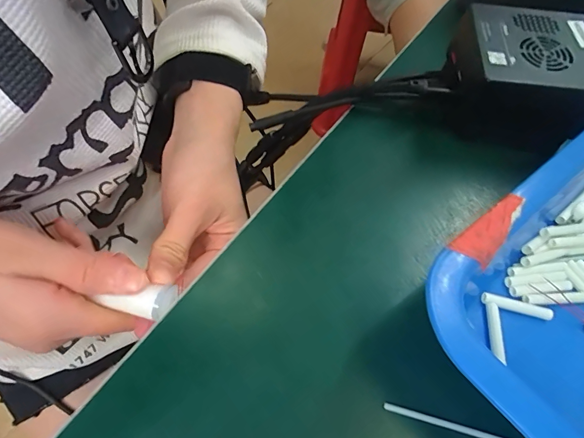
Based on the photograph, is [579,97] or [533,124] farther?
[533,124]

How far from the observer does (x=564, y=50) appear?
0.22m

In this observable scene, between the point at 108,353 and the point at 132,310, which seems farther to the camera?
the point at 108,353

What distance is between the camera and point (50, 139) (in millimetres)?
186

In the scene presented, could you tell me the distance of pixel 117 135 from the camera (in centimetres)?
21.9

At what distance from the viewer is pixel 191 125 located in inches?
9.62

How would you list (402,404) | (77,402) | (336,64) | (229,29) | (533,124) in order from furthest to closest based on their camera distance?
(336,64) > (77,402) > (229,29) > (533,124) > (402,404)

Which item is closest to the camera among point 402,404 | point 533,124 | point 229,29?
point 402,404

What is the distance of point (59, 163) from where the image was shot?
0.649ft

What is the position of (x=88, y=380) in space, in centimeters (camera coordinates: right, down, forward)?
(-19.8, 15.8, 35.6)

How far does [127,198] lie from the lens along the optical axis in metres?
0.29

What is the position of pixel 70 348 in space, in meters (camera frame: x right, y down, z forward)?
(-0.207, 0.121, 0.344)

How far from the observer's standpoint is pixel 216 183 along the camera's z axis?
0.23 metres

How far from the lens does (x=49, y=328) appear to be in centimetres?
17.6

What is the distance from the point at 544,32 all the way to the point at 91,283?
292 mm

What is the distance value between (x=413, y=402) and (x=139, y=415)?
4.83 inches

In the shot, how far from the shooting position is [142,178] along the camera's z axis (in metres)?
0.30

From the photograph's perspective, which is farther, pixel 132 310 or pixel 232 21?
pixel 232 21

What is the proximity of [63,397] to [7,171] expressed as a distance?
0.27m

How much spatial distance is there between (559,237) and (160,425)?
0.21 metres

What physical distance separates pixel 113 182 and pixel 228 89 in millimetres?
98

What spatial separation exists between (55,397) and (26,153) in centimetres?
27.8

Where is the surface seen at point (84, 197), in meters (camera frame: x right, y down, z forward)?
(-0.134, -0.013, 0.245)
